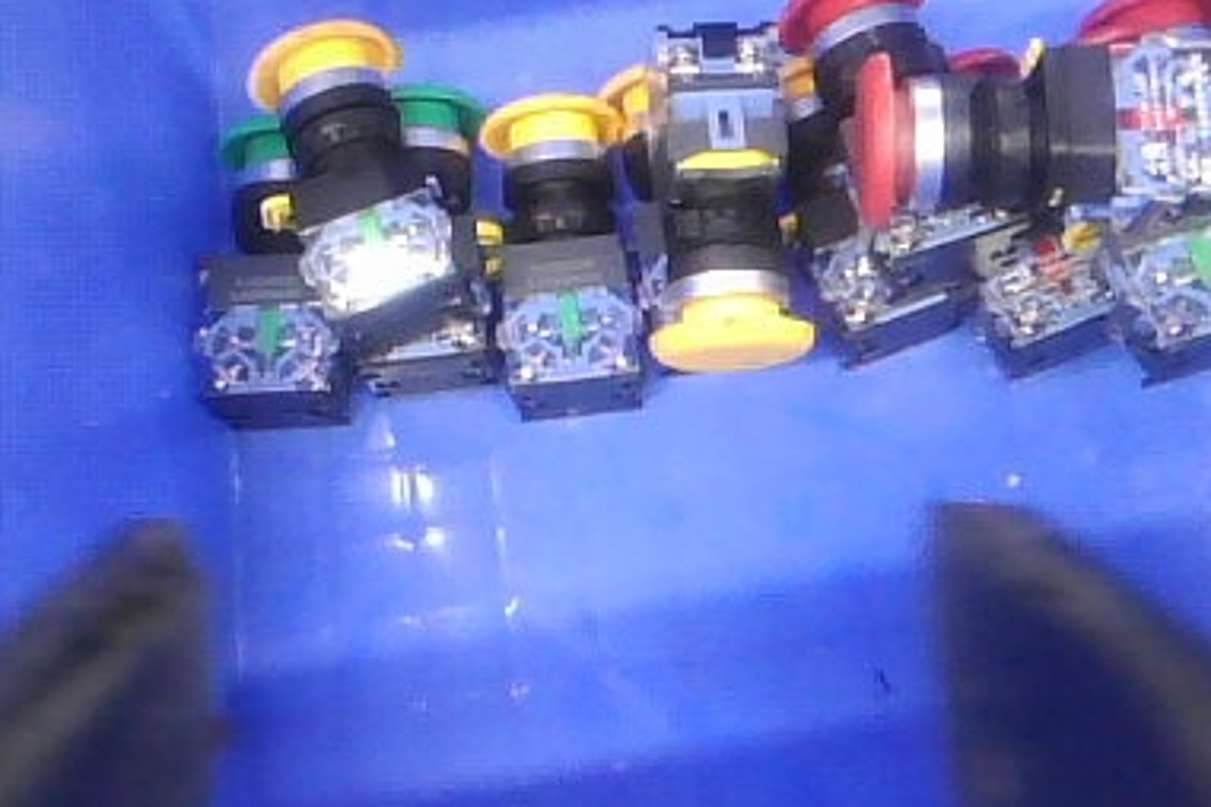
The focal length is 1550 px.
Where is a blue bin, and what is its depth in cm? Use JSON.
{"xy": [580, 789], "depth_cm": 36.6}
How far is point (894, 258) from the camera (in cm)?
35.3
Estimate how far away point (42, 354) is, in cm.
31.2
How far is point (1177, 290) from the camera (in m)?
0.34
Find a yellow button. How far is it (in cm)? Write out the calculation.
Pixel: (723, 335)
Opposite edges: (656, 332), (815, 332)
Size in pixels = 815 - 656 = 159 px
Physical size ≈ 3.6 cm
Distance from the camera = focal length · physical size / size in pixels = 1550 · 3.6 / 159 = 35.1 cm
